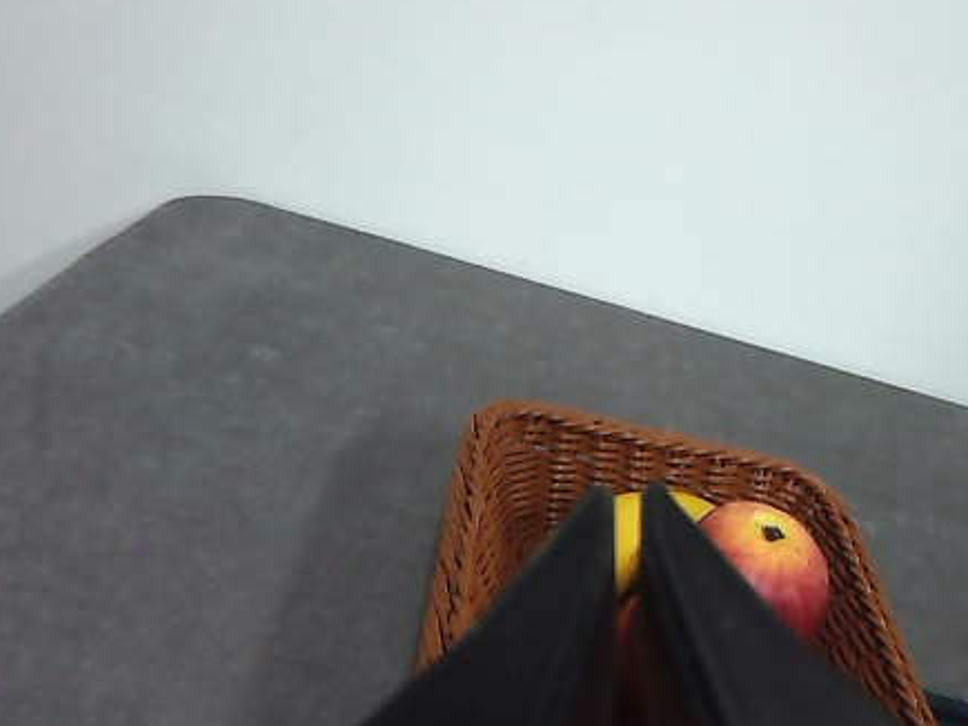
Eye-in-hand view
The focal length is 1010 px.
Q: How far does the brown wicker basket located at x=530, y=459 sit from the gripper fingertips? A rough figure will do. Tell me briefly.
A: About 15 inches from the brown wicker basket.
